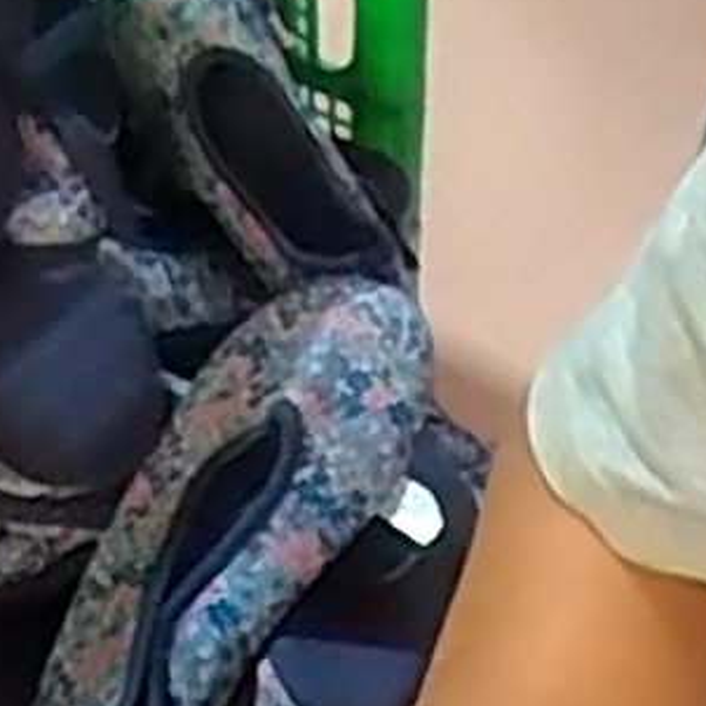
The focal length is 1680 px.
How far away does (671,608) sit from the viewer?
0.418 metres

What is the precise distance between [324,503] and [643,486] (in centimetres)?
31.4

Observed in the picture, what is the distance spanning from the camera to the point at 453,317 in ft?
6.239

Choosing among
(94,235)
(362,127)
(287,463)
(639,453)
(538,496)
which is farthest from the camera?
(362,127)

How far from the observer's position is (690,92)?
2133 millimetres

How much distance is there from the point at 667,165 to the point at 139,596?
1.534 metres

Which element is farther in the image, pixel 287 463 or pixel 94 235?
pixel 94 235

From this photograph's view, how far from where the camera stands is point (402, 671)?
709mm

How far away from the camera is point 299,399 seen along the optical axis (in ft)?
2.310

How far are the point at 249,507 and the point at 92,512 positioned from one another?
0.082m

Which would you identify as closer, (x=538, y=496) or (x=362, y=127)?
(x=538, y=496)

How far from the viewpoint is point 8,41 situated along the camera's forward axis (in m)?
0.804

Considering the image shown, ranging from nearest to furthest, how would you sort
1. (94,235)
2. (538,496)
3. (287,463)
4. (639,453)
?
(639,453) < (538,496) < (287,463) < (94,235)

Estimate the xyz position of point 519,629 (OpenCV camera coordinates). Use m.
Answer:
(0.041, 0.068, 0.414)

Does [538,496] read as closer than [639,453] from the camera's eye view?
No

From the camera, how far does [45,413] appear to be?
0.735 meters

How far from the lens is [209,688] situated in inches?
26.71

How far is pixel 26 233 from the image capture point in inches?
30.58

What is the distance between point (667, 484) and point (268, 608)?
0.323 m

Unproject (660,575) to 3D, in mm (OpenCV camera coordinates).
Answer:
(75, 55, 417)

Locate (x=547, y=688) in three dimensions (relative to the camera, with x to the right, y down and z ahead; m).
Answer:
(0.046, 0.079, 0.399)

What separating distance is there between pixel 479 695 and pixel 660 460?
0.072m

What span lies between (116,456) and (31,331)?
0.070 m
